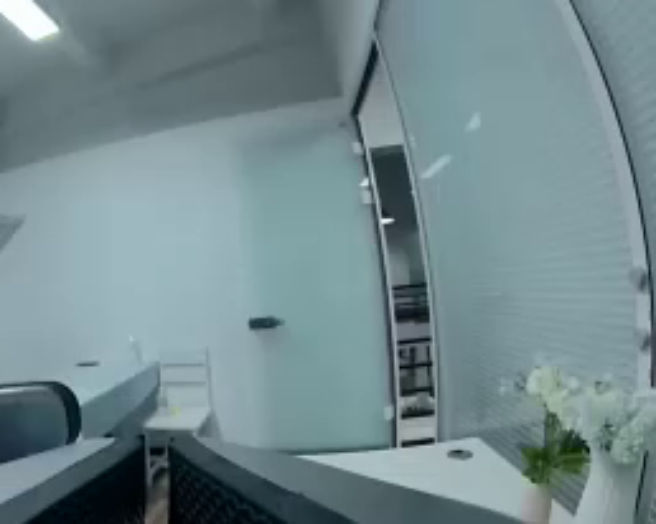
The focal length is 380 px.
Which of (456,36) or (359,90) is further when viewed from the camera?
(359,90)

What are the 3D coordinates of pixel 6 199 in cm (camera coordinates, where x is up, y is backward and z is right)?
(52.7, -234.3, -257.0)

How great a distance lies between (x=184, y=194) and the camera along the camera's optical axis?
2.486 m

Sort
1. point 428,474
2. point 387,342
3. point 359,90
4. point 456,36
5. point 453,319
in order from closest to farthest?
point 428,474 < point 456,36 < point 453,319 < point 359,90 < point 387,342

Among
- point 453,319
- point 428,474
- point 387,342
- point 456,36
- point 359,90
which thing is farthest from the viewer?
point 387,342

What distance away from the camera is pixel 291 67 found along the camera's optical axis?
2.625 metres

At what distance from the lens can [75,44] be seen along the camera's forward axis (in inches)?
81.06

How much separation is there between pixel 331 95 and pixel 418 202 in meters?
1.302

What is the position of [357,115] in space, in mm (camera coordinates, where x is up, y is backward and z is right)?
(941, -2543, 228)

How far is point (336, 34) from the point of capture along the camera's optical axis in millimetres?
2378

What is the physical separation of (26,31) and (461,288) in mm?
2390

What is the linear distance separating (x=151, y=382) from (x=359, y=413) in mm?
1371

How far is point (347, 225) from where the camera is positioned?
8.387ft

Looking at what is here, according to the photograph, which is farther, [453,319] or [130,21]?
[130,21]

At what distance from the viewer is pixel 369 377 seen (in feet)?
8.337

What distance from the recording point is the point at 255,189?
2528 mm

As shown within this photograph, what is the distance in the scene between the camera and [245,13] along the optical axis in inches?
104.28

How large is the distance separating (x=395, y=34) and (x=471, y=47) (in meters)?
0.624

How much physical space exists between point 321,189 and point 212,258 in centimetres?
84.9

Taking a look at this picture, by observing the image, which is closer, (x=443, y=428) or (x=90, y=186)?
(x=443, y=428)

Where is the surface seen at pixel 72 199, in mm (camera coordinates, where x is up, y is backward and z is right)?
(482, -2405, -1875)

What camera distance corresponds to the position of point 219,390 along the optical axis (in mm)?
2444

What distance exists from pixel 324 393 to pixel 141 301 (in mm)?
1377
